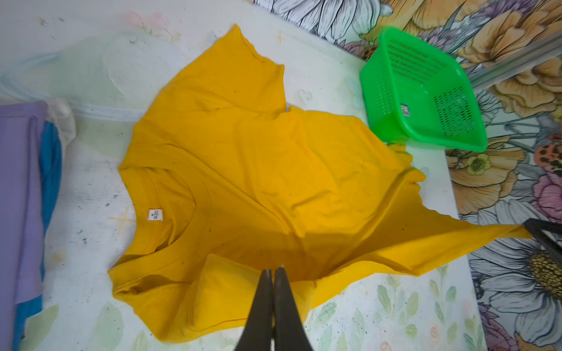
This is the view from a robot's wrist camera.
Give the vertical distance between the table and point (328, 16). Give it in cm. Measured up from the table, point (328, 16) is at 3.4 cm.
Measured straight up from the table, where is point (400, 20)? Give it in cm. Relative to the table, the height of point (400, 20) is 10.1 cm.
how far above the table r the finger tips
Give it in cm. To bring its tips level with the table, the hand must descend 21.1 cm.
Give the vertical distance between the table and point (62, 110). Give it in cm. Point (62, 110) is 2.5 cm above the table.
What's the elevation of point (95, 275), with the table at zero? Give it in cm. Point (95, 275) is 0.0 cm above the table.
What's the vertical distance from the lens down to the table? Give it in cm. The lens's height over the table is 30.6 cm.
